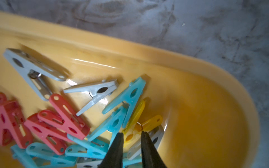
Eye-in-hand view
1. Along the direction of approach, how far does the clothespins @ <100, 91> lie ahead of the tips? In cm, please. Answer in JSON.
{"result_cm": 2.3}
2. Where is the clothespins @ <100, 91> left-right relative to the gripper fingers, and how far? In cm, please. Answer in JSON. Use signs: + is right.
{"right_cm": -3.5}
